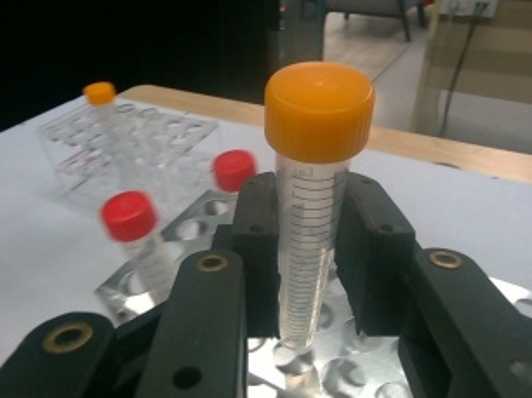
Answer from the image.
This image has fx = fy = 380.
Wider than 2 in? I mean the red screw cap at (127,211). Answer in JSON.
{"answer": false}
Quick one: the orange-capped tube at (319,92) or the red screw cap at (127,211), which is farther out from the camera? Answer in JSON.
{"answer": "red screw cap"}
